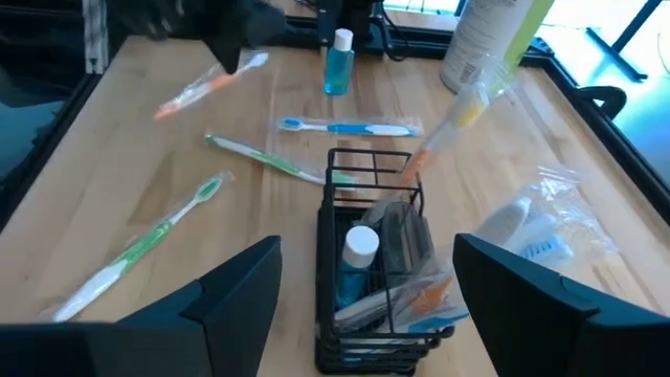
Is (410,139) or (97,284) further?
(410,139)

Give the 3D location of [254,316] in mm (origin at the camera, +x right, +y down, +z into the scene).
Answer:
(-21, 31, 80)

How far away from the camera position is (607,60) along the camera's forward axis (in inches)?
100.63

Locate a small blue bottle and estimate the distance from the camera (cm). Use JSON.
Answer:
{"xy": [337, 63], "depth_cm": 45.9}

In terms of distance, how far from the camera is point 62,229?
313 mm

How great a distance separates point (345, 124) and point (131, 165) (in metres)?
0.26

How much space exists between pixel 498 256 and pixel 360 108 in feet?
1.37

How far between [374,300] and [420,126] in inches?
12.01

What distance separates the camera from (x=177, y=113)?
42.9 centimetres

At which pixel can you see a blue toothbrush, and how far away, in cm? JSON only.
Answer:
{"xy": [345, 129], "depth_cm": 44.4}

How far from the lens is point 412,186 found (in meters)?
0.27

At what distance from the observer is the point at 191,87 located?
0.47 metres

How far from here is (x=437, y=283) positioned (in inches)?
7.66

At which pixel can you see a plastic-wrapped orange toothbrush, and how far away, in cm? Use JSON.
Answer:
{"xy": [204, 88], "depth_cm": 46.4}

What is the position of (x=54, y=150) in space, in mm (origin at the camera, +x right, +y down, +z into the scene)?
(-316, -42, 370)

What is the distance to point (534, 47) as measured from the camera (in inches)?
24.98

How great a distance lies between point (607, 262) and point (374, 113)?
32.9 cm

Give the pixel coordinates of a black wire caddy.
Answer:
[372,263]

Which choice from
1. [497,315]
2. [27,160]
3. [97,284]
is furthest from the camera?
[27,160]

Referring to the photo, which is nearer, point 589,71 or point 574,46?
point 589,71

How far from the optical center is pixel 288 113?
0.46m
